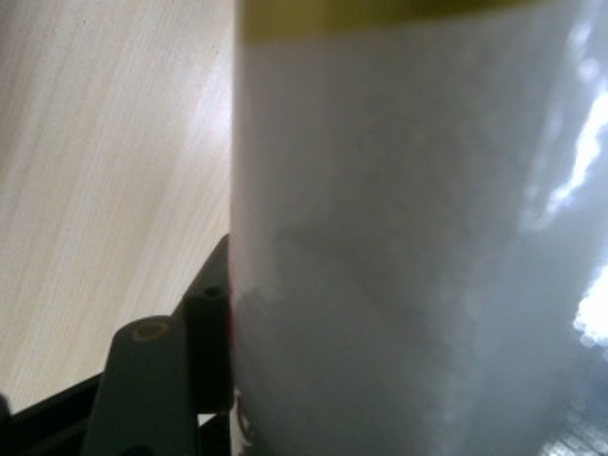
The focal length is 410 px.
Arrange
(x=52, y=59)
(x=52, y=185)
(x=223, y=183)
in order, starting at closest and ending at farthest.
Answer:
1. (x=52, y=59)
2. (x=52, y=185)
3. (x=223, y=183)

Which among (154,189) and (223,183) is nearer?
(154,189)

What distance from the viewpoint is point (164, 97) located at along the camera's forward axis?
0.680 feet

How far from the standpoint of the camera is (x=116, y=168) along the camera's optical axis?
200 millimetres

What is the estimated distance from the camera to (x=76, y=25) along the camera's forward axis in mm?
153

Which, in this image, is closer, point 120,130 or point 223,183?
point 120,130

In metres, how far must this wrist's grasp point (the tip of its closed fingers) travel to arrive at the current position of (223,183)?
0.20

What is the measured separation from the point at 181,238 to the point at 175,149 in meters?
0.07

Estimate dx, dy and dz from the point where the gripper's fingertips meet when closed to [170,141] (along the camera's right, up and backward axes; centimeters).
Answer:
(-8.6, 5.3, -11.3)

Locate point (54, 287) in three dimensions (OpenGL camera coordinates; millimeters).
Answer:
(-116, -28, -198)

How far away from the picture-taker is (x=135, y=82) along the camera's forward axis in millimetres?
188

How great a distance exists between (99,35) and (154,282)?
0.509 feet

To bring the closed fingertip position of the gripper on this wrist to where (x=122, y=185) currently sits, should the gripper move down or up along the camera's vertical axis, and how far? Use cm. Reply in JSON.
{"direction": "up", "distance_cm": 2.8}

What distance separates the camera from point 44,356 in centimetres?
21.3

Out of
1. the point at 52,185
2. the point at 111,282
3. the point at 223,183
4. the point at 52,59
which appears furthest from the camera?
the point at 223,183

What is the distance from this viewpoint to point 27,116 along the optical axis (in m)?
0.15

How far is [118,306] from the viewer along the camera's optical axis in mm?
249

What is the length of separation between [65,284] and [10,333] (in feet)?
0.10

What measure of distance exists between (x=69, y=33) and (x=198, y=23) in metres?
0.07

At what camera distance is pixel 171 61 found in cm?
20.1

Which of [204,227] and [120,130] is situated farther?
[204,227]

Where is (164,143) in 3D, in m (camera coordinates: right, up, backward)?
(-0.073, 0.045, -0.221)

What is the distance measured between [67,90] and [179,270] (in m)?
0.15

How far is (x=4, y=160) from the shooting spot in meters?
0.15

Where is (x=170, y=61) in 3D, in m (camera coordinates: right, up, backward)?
(-0.063, 0.079, -0.199)
